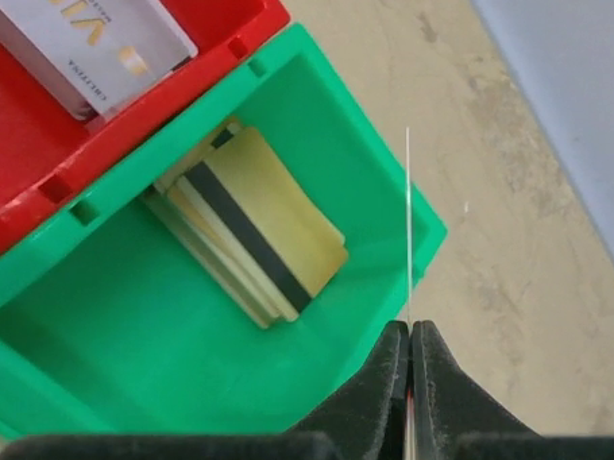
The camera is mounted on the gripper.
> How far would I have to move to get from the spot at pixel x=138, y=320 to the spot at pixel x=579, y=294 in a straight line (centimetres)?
roughly 39.1 cm
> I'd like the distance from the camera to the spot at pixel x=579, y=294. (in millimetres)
About 498 mm.
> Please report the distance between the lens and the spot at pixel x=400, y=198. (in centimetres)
The camera is 27.6 cm from the spot at pixel x=400, y=198.
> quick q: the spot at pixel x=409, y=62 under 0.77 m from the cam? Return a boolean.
True
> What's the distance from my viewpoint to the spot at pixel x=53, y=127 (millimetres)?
I'd estimate 268 mm.
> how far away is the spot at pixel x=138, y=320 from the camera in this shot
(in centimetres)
Close to 27.2 cm.
